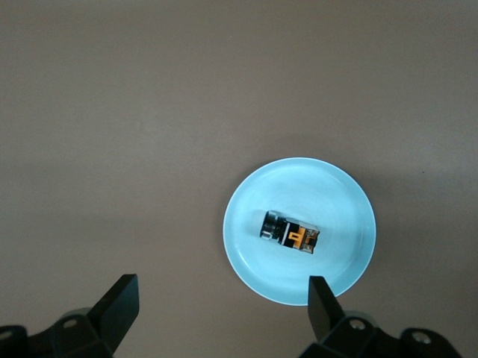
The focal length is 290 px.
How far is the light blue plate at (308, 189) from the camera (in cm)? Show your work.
Real size: about 18.6 cm
Edge pixels: (226, 251), (372, 209)
Apparent size = sqrt((372 - 226)^2 + (251 - 209)^2) = 152 px
Depth = focal length * real size / apparent size = 290 * 18.6 / 152 = 35.5 cm
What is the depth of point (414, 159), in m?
0.356
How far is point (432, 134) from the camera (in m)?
0.353
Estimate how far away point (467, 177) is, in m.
0.352
